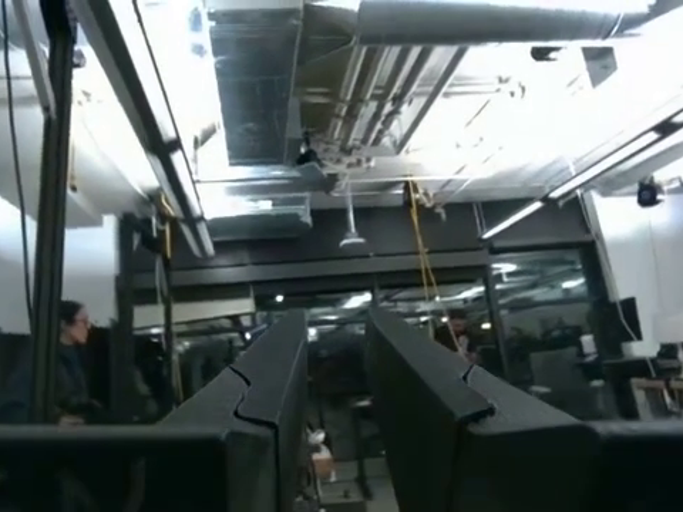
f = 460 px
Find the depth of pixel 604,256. about 477 cm
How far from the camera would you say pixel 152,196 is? about 392 cm
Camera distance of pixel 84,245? about 370 cm
